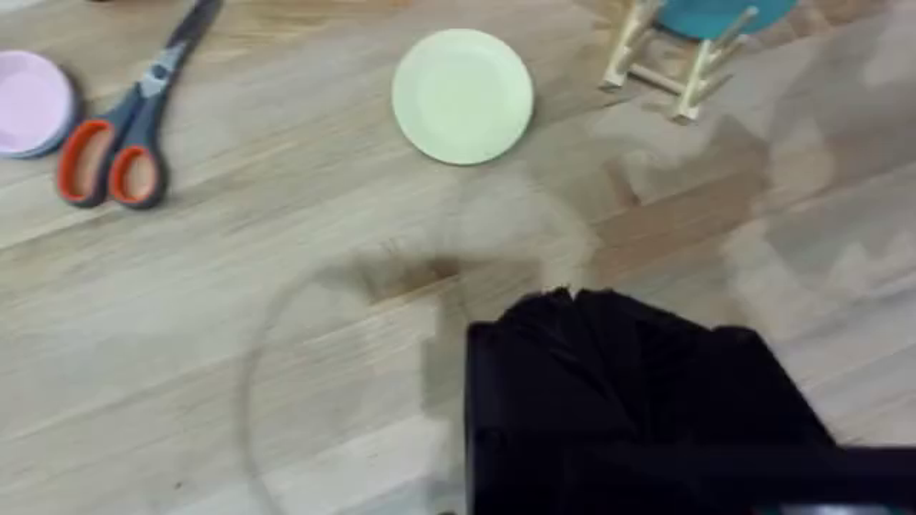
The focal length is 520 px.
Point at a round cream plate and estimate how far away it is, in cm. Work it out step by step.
Location: (463, 95)
Endpoints: (392, 96), (533, 96)
Apparent size = 533 - 392 = 141 px
Real size ≈ 11.5 cm
Depth = focal length · real size / apparent size = 520 · 11.5 / 141 = 42.4 cm
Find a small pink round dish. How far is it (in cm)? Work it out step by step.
Location: (36, 92)
Endpoints: (37, 55), (37, 149)
Apparent size = 149 - 55 = 94 px
Real size ≈ 7.3 cm
Depth = focal length · real size / apparent size = 520 · 7.3 / 94 = 40.4 cm
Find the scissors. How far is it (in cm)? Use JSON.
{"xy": [112, 163], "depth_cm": 39.9}
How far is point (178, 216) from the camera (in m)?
0.407
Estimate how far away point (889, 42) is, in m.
0.466
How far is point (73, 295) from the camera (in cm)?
39.6
